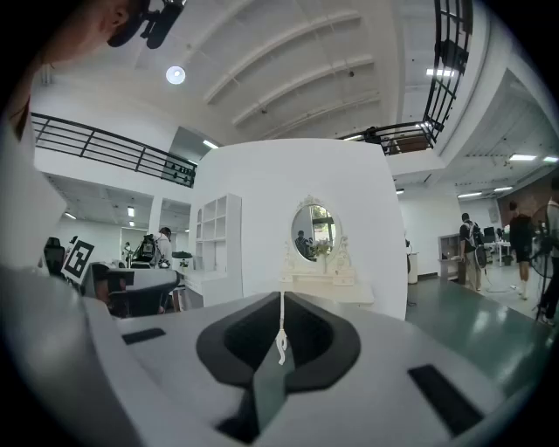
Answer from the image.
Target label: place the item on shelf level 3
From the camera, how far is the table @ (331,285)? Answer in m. approximately 1.02 m
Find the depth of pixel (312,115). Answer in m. approximately 4.13 m
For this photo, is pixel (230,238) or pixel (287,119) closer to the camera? pixel (230,238)
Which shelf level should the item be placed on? Shelf level 3
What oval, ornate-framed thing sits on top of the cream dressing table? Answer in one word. Mirror
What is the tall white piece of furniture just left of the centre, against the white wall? It is a white shelving unit with open compartments.
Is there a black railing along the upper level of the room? Yes, a black railing runs along the upper level.
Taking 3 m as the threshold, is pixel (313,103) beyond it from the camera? yes
